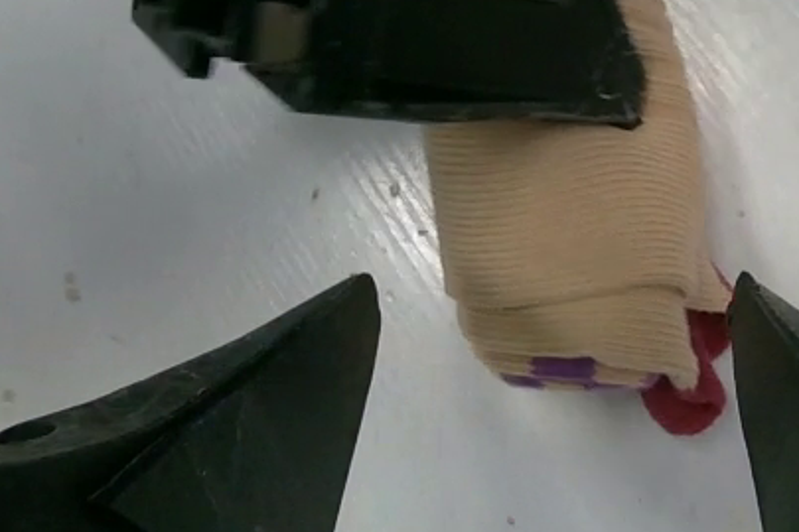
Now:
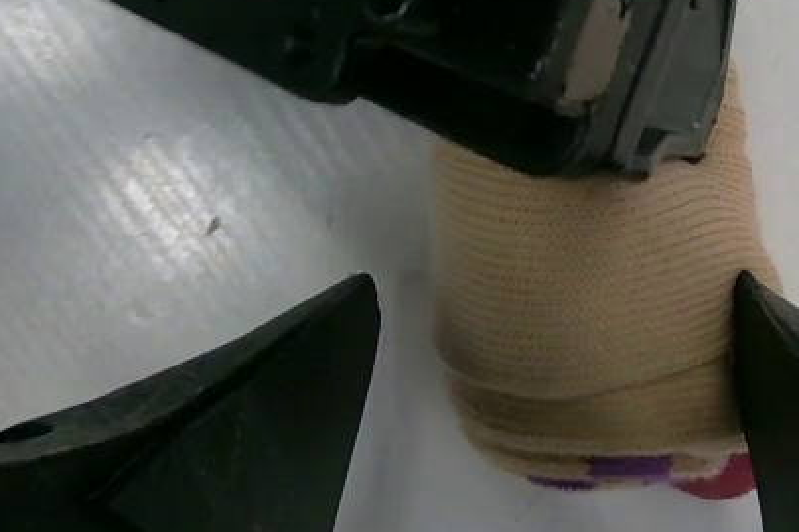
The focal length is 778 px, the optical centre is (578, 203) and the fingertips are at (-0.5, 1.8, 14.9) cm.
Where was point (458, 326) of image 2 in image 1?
[445, 257]
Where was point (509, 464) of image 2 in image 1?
[493, 366]
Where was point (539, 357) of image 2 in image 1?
[495, 275]
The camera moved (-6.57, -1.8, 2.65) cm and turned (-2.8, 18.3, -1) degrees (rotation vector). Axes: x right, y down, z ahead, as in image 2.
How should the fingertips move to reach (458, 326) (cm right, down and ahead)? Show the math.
Same point in image 1: (445, 257)
Lens distortion: small
Corrected for the turn = (445, 257) rotated by (2.8, -18.3, 1) degrees = (164, 218)
Shift in x = 164 - 458 = -294 px
Pixels from centre = 164 - 578 = -414 px
Depth = (focal length * move right - pixels from centre * move ahead) / shift = (778 * (-6.57) - (-414) * 2.65) / (-294) = (-5111.46 - (-1097.1)) / (-294) = -4014.36 / (-294) = 13.7 cm
Right of the camera = (x - centre x) * depth / focal length = (458 - 578) * 13.7 / 778 = -2.1 cm
Down from the camera = (y - centre y) * depth / focal length = (326 - 203) * 13.7 / 778 = 2.2 cm
Offset = (right, down, depth) - fingertips = (-2.1, 2.2, 13.7) - (-0.5, 1.8, 14.9) = (-1.6, 0.4, -1.2) cm
Between the fingers? yes
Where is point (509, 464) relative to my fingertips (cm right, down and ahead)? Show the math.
Same point in image 1: (493, 366)
Lens distortion: small
Corrected for the turn = (493, 366) rotated by (2.8, -18.3, 1) degrees = (222, 336)
Shift in x = 222 - 509 = -287 px
Pixels from centre = 222 - 578 = -356 px
Depth = (focal length * move right - pixels from centre * move ahead) / shift = (778 * (-6.57) - (-356) * 2.65) / (-287) = (-5111.46 - (-943.4)) / (-287) = -4168.06 / (-287) = 14.5 cm
Right of the camera = (x - centre x) * depth / focal length = (509 - 578) * 14.5 / 778 = -1.3 cm
Down from the camera = (y - centre y) * depth / focal length = (464 - 203) * 14.5 / 778 = 4.9 cm
Offset = (right, down, depth) - fingertips = (-1.3, 4.9, 14.5) - (-0.5, 1.8, 14.9) = (-0.8, 3.1, -0.4) cm
Between the fingers? maybe
